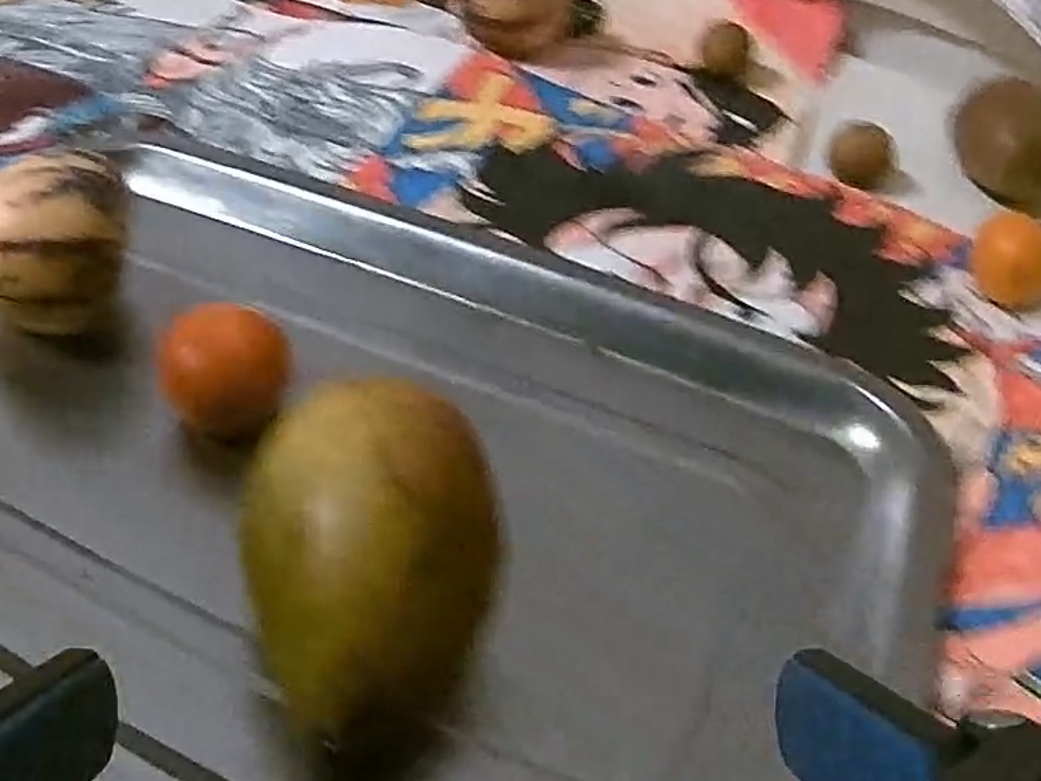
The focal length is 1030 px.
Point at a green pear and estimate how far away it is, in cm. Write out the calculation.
Location: (370, 546)
Edges: (248, 588), (501, 539)
Apparent size = sqrt((501 - 248)^2 + (588 - 539)^2) = 258 px
Real size ≈ 4.8 cm
Distance = focal length * real size / apparent size = 1030 * 4.8 / 258 = 19.2 cm
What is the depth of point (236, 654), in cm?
21.1
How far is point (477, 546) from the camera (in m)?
0.188
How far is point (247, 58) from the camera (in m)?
0.414
